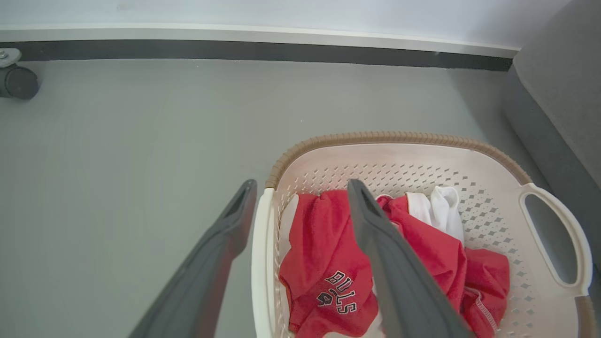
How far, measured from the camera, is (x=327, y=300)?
243 millimetres

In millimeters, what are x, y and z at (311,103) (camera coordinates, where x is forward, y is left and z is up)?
(418, -21, 138)

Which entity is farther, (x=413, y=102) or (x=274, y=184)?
(x=413, y=102)

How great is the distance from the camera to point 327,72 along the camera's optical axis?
45.4cm

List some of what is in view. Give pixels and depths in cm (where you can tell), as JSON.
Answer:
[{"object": "black caster wheel", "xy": [17, 82]}, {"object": "dark baseboard", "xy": [235, 51]}, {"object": "basket", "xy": [399, 137], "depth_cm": 25.0}]

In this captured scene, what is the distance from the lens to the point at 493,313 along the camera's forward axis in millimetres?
230

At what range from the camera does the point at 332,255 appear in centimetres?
25.4

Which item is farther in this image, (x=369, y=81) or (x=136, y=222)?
(x=369, y=81)

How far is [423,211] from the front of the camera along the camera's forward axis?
0.936ft

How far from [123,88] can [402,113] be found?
507mm

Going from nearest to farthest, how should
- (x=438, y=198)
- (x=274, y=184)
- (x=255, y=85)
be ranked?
(x=274, y=184)
(x=438, y=198)
(x=255, y=85)

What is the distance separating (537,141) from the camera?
0.39 metres

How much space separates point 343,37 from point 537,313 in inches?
19.24

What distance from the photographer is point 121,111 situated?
14.51 inches

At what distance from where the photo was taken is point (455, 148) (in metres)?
0.26

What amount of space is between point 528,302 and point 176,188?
0.45 meters

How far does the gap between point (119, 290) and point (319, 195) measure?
278mm

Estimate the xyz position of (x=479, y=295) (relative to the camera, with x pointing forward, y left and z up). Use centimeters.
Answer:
(24.0, -19.6, -12.8)
